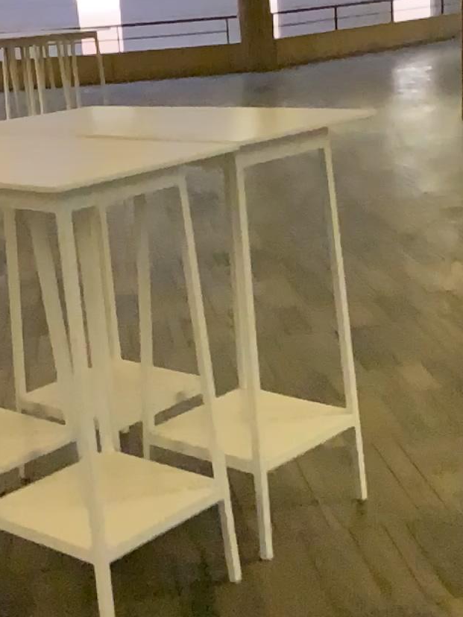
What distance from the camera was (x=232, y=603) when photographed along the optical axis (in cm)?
308

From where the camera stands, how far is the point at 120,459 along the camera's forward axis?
3293 mm

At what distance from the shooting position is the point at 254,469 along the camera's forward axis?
3276mm

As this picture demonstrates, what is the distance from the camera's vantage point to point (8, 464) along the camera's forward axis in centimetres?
340
